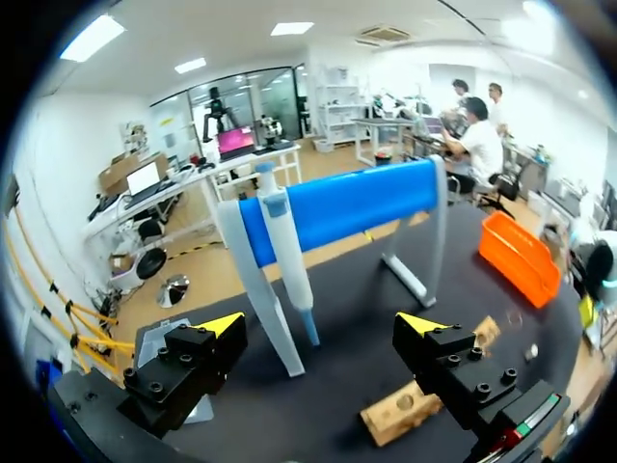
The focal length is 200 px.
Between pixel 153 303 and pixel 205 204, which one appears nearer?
pixel 153 303

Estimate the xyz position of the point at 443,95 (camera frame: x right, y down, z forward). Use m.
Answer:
(2.960, -3.471, 3.220)

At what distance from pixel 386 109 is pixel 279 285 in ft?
11.99

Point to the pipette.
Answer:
(285, 253)

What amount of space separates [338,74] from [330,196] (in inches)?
186.63

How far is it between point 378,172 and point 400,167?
0.118ft

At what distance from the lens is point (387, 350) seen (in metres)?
0.31

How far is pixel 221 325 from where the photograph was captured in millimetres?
84

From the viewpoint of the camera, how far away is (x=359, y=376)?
27.7cm

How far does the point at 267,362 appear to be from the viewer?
1.009 ft

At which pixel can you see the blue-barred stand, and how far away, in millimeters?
(357, 204), 222 millimeters

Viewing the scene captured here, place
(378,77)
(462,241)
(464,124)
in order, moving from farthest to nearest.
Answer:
(378,77) > (464,124) > (462,241)

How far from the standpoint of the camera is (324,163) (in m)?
3.36

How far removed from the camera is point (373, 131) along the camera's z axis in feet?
8.72

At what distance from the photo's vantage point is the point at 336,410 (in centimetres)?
23.4

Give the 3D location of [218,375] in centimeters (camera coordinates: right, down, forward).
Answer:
(-4.4, 5.8, 6.7)

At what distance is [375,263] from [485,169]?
169.0 cm

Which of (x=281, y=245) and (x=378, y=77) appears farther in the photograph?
(x=378, y=77)

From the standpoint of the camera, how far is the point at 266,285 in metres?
0.21
